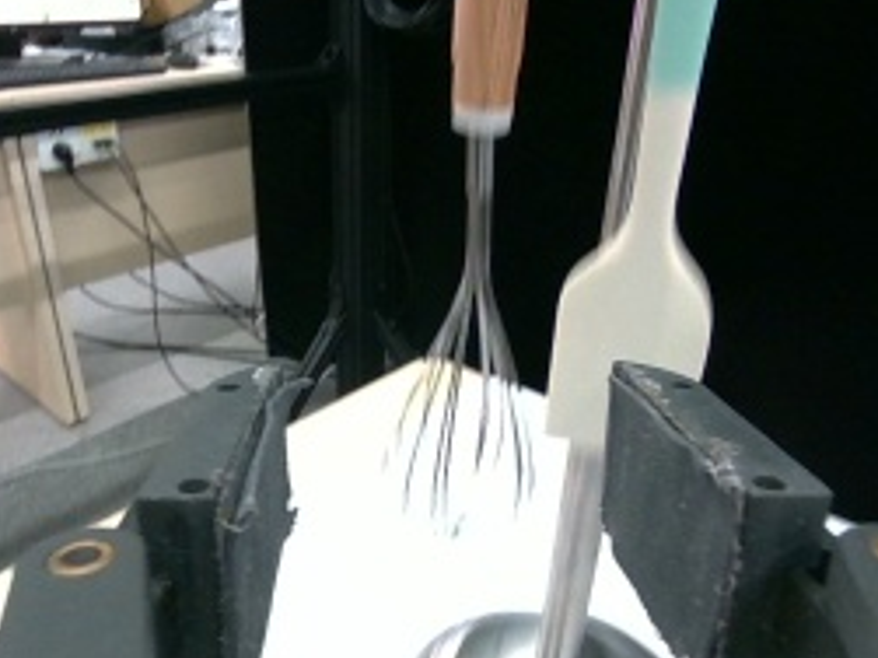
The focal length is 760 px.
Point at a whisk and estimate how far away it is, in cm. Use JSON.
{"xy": [498, 54], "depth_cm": 19.6}
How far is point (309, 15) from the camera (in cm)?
131.4
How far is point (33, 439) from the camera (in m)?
1.692
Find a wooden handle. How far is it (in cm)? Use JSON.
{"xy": [477, 110], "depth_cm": 20.2}
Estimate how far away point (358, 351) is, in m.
1.589
